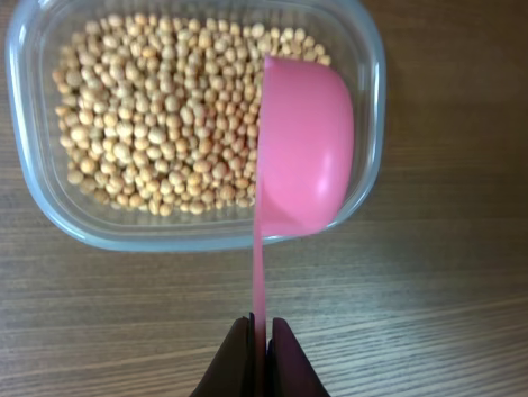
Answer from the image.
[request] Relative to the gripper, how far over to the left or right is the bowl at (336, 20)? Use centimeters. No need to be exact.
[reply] right: 3 cm
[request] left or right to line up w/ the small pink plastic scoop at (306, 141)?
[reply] right
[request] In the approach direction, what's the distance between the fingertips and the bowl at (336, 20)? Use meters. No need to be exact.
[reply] around 0.12 m
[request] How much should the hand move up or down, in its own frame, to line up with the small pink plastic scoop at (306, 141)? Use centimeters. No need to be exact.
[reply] up: 4 cm
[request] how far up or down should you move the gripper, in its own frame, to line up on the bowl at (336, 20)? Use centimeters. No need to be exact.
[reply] up: 8 cm
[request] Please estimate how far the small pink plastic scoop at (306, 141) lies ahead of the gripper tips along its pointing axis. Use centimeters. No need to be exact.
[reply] around 4 cm
